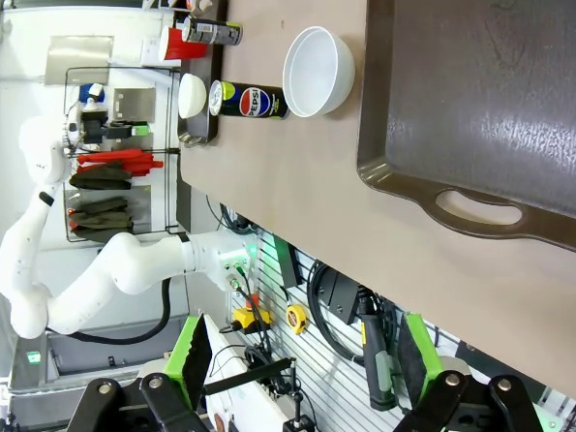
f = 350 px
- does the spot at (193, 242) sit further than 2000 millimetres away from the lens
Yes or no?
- no
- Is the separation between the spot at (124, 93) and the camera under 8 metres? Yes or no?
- yes
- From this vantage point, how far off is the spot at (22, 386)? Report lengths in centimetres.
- The depth is 274.7 centimetres.
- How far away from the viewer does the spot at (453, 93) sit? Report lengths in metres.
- It's 0.286 metres away.
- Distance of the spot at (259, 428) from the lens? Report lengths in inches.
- Estimated at 36.4 inches.
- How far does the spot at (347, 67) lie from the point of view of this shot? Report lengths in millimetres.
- Its depth is about 361 millimetres.
